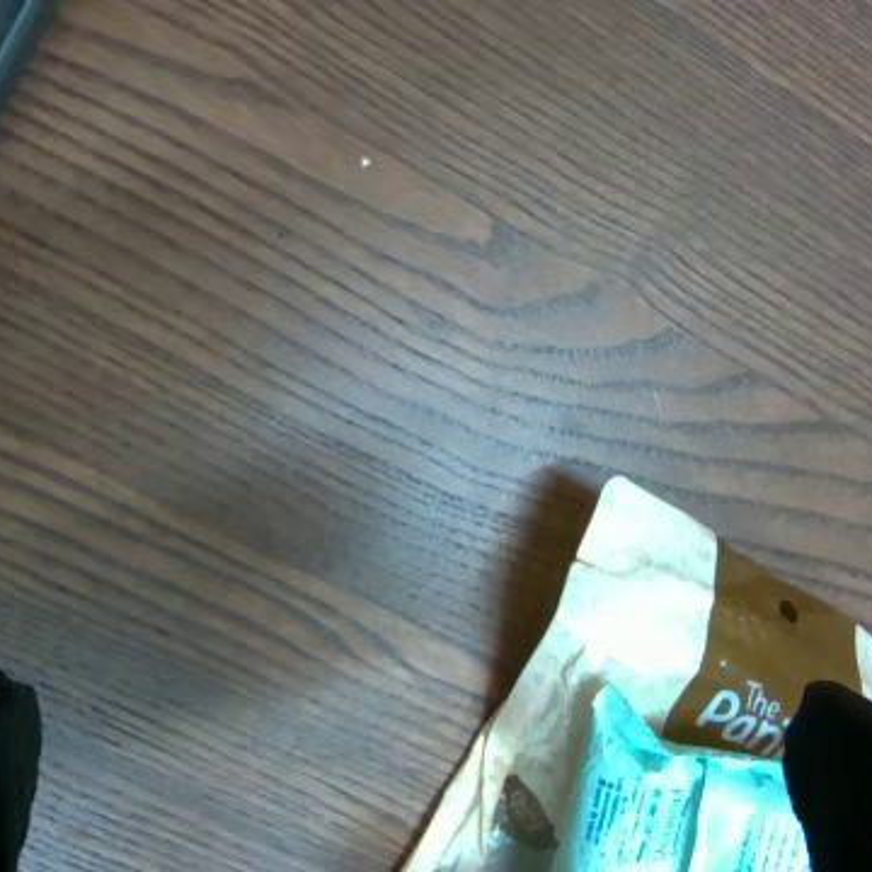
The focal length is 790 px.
Can you tell me which way the gripper should slide sideways to avoid the green packet at (679, 810)?
Answer:
Left
Determine whether the snack pouch at (679, 628) lies to the left or right of the gripper fingers in image coordinates.
Answer:
Right
The green packet at (679, 810) doesn't move. Which direction in the frame, up or down, does the snack pouch at (679, 628) have to travel to reach it?
Answer:
Down
